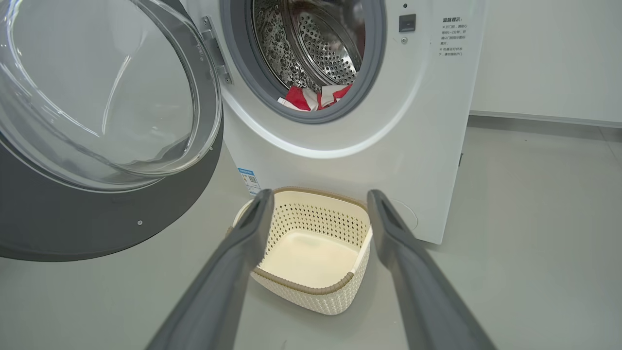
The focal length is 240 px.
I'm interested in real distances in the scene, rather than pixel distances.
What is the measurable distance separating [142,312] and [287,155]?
53.0 cm

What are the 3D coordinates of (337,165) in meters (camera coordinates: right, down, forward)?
(0.060, -0.060, 0.547)

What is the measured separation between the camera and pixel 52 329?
57.6 cm

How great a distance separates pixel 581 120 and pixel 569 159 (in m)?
0.162

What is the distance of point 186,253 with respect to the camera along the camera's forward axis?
715 mm

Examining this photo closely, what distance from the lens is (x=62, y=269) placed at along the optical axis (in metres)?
0.729

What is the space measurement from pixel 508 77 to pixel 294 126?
77.7cm

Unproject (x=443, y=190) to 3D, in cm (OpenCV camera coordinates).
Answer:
(25.8, -0.2, 46.4)

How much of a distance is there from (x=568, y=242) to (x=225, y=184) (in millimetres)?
1054

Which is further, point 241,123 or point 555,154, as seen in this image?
point 555,154

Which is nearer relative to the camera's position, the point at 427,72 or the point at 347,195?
the point at 427,72

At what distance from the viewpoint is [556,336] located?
40.5 centimetres

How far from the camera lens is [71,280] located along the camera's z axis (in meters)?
0.695

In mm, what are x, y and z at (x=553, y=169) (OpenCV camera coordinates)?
(757, -67, 723)

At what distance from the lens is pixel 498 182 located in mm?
728

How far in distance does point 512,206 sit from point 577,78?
18.99 inches

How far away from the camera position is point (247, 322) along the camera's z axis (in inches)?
20.67

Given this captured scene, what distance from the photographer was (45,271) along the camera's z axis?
73.5 cm

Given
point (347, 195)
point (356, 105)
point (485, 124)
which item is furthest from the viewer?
point (485, 124)

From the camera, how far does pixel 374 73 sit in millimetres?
401

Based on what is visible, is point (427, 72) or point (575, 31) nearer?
point (427, 72)

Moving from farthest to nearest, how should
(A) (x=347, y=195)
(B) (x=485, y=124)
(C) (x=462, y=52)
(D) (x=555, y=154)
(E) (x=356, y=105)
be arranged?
(B) (x=485, y=124) > (D) (x=555, y=154) > (A) (x=347, y=195) > (E) (x=356, y=105) > (C) (x=462, y=52)

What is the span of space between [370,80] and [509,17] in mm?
657
